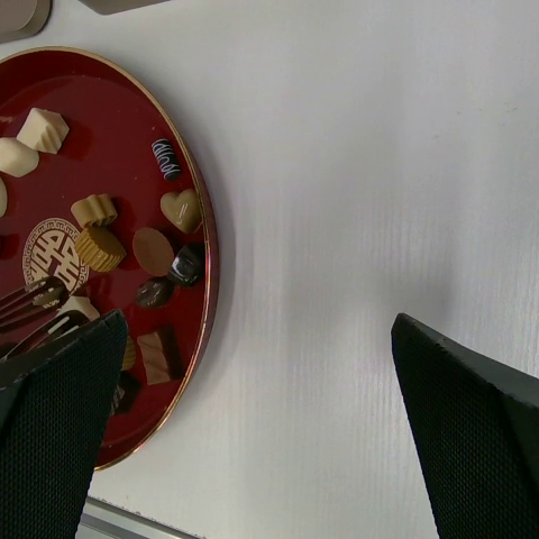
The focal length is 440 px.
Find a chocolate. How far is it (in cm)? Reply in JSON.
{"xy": [188, 268], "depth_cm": 26.0}
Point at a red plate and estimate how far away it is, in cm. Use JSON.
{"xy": [115, 120], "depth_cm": 30.5}
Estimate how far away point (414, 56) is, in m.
0.23
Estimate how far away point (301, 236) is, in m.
0.26
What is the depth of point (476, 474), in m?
0.09
